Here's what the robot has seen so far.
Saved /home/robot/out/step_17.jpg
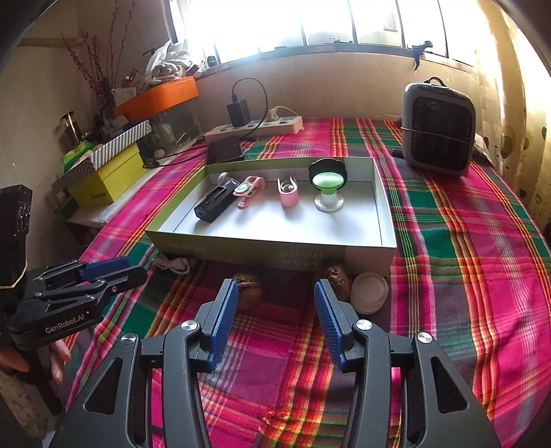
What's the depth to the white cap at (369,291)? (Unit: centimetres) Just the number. 13.2
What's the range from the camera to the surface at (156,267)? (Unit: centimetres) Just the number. 21.3
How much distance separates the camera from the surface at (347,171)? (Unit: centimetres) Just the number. 24.9
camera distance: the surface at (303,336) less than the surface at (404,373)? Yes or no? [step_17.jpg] no
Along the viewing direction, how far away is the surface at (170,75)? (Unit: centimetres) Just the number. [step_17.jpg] 40.7
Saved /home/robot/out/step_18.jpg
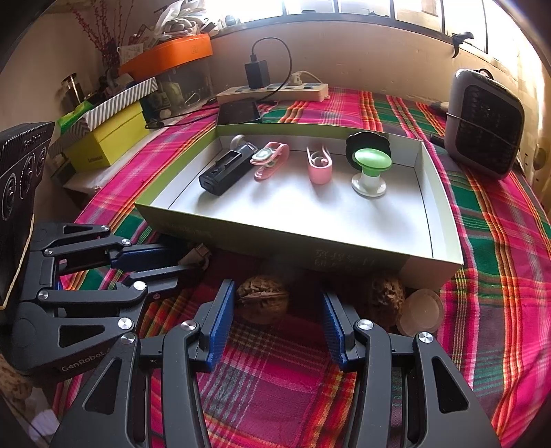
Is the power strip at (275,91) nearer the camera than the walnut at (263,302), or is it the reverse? walnut
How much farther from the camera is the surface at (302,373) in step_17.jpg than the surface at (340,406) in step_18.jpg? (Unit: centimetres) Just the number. 3.5
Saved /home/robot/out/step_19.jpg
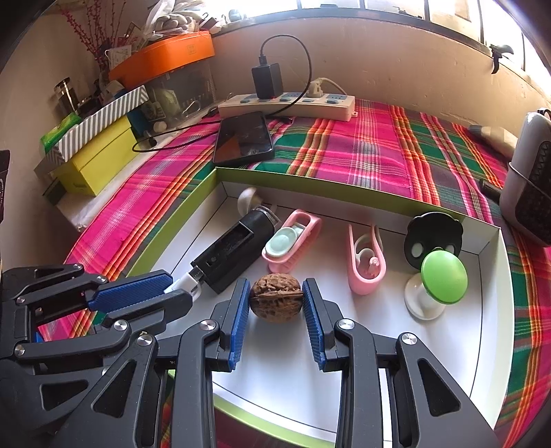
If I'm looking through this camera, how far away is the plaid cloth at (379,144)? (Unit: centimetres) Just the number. 22.9
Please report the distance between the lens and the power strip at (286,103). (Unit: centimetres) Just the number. 30.4
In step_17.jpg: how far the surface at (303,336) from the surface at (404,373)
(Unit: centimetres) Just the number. 8.4
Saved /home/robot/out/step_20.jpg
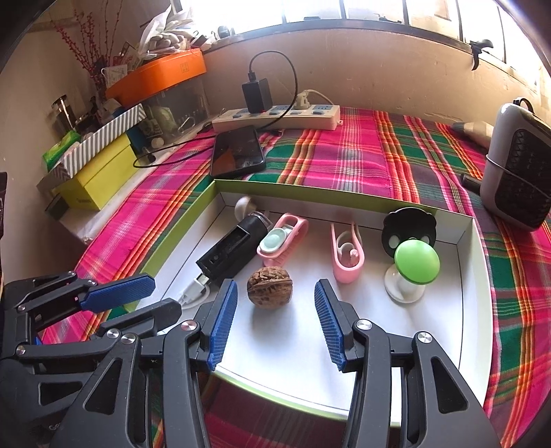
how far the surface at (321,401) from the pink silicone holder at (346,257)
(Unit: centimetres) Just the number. 9.9
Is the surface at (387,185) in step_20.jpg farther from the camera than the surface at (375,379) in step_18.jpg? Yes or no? yes
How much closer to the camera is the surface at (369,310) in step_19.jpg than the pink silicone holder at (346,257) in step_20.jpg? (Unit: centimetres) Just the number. 3.0
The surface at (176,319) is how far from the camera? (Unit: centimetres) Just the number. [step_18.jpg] 12.4
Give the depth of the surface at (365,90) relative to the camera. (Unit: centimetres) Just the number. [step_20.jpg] 36.8
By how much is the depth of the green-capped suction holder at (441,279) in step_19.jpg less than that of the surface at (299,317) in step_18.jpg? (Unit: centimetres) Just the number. 3.2
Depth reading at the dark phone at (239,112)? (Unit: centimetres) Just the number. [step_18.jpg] 33.1
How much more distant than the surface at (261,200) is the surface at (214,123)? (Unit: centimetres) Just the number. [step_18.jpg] 15.8
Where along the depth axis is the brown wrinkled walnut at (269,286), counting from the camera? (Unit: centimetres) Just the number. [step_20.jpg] 12.8
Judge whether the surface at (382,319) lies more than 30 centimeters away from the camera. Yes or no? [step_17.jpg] no
